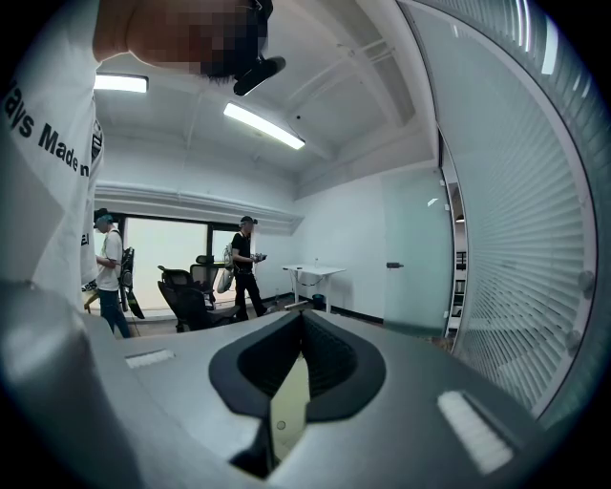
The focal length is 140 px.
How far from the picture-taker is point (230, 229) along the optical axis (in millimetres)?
2919

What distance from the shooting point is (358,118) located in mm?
1964

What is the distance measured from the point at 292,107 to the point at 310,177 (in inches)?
68.02

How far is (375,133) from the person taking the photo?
2149 millimetres

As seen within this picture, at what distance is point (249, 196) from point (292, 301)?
2.501 metres

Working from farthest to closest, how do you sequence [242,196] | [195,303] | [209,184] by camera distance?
[242,196] > [209,184] > [195,303]

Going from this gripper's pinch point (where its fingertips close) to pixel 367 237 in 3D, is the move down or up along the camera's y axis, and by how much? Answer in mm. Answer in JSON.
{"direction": "up", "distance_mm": 117}

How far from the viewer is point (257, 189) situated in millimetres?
2966

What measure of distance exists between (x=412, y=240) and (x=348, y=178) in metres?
1.611

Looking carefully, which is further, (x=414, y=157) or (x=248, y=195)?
(x=248, y=195)

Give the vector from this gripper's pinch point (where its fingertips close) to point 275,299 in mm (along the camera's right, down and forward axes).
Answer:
(-668, 1306, 3111)

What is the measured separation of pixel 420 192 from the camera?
5.310ft

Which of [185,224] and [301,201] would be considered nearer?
[185,224]

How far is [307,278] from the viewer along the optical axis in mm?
3230

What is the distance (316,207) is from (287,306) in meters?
2.183

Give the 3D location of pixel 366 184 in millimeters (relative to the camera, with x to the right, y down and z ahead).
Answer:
(1059, -970, 2286)

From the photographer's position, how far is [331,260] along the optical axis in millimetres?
2755

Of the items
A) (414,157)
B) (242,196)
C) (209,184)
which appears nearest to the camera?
(414,157)

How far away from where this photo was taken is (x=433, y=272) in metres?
1.464

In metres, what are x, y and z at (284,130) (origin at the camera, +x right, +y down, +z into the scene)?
(-0.255, -1.463, 1.633)

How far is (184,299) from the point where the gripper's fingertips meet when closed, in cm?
124.1

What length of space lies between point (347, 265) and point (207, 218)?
2790mm

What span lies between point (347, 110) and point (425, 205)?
1.881 m

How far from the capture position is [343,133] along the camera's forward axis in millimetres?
2329

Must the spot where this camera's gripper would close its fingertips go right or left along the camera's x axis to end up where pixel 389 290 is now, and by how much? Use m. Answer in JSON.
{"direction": "right", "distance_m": 1.233}

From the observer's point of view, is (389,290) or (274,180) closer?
(389,290)

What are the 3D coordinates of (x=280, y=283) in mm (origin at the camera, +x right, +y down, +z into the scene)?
(-596, 1035, 3476)
